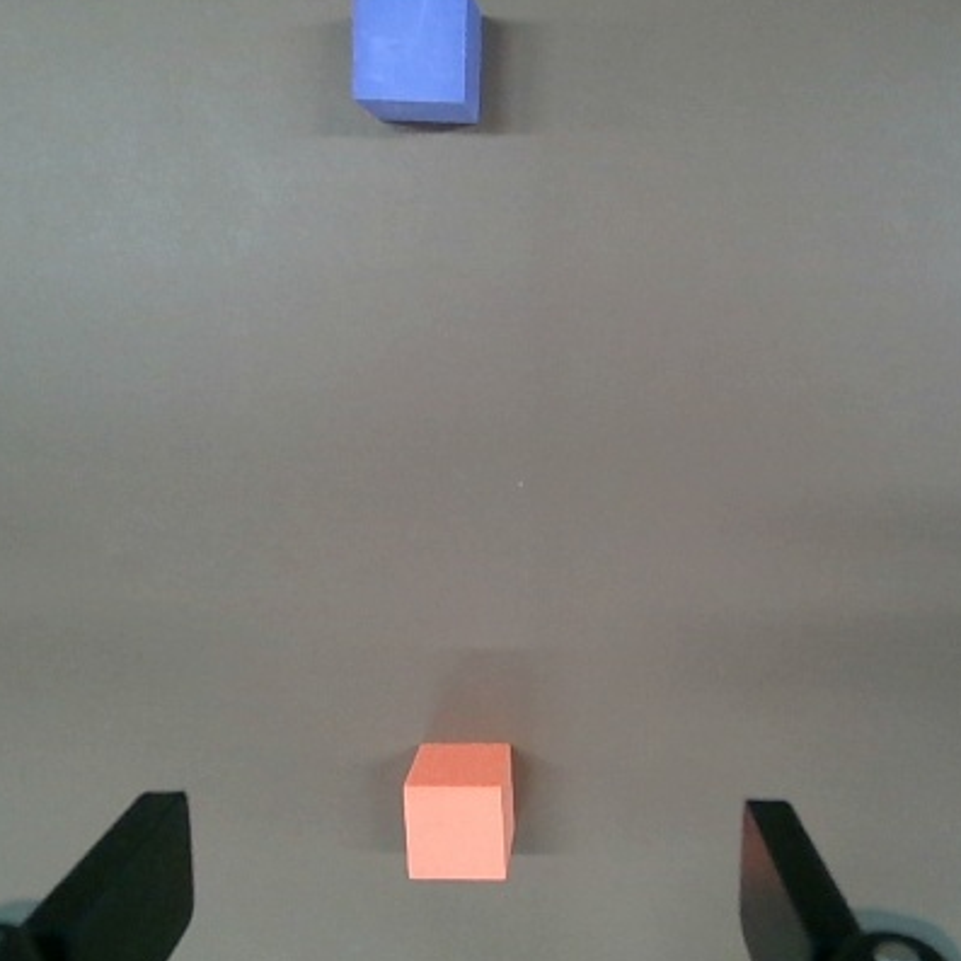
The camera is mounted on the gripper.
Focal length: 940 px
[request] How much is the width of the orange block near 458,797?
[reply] 6.5 centimetres
